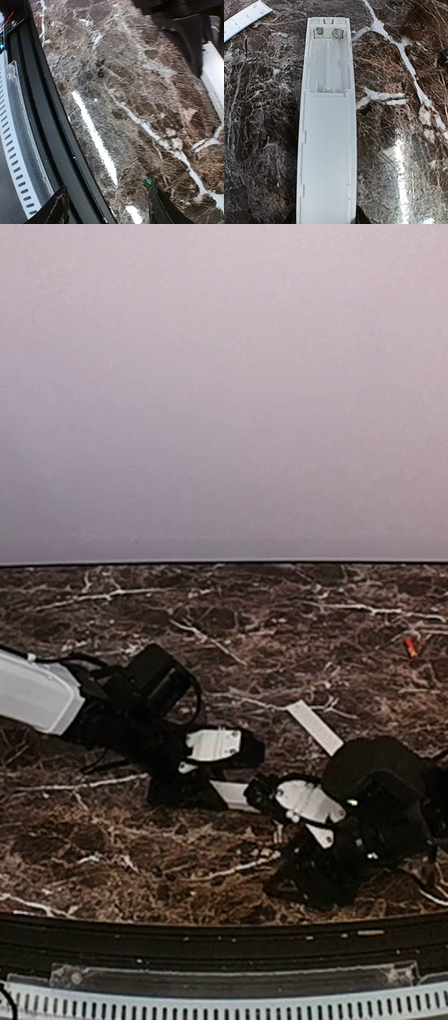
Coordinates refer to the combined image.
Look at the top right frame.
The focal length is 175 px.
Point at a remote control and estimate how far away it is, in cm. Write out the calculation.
Location: (326, 152)
Edge pixels: (298, 130), (356, 131)
Span in pixels = √((356 − 298)² + (131 − 130)²) = 58 px
Real span ≈ 2.9 cm
Depth = focal length × real span ÷ span in pixels = 175 × 2.9 ÷ 58 = 8.8 cm
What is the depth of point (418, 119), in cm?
10.8
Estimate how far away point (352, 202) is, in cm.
7.7
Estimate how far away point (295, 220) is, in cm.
7.8
